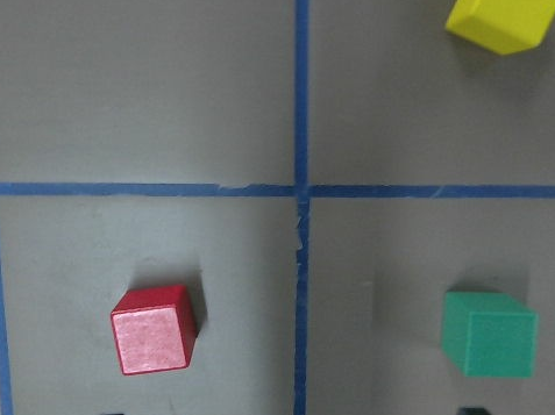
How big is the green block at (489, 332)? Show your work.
Physical span ≈ 5.9 cm
Edge pixels: (488, 375), (491, 293)
Span in the image = √((491 − 488)² + (375 − 293)²) = 82 px
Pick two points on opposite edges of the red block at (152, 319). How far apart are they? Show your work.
Physical span ≈ 6.0 cm
Edge pixels: (149, 288), (159, 370)
Span in the image = √((159 − 149)² + (370 − 288)²) = 83 px
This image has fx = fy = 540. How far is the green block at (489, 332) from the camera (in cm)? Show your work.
Depth = focal length × physical span / span in the image = 540 × 5.9 / 82 = 38.9 cm
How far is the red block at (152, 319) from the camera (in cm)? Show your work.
Depth = focal length × physical span / span in the image = 540 × 6.0 / 83 = 39.0 cm
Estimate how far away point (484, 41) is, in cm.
35.7
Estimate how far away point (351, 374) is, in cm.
42.0
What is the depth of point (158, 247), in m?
0.397
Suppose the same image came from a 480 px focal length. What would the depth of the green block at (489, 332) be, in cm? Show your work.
Depth = focal length × physical span / span in the image = 480 × 5.9 / 82 = 34.5 cm
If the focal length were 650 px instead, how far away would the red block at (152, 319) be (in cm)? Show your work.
Depth = focal length × physical span / span in the image = 650 × 6.0 / 83 = 47.0 cm
